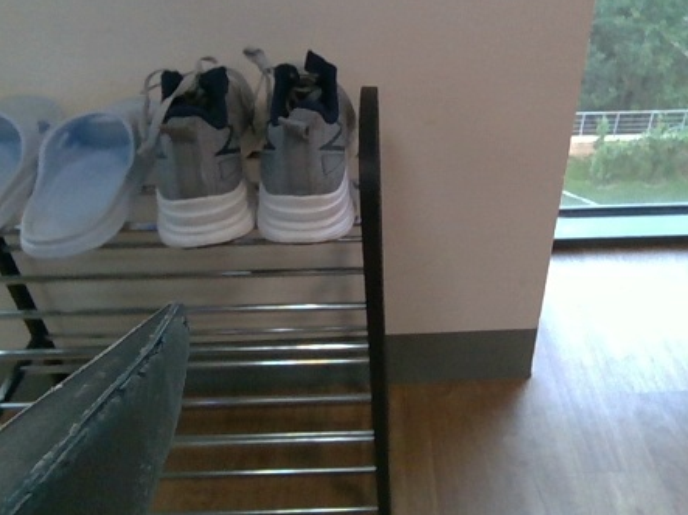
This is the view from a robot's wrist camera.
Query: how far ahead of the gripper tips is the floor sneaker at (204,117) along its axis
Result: 39.1 centimeters
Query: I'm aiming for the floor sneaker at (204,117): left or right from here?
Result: left
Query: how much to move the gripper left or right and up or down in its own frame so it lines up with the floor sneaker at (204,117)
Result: left 16.7 centimeters / down 13.4 centimeters
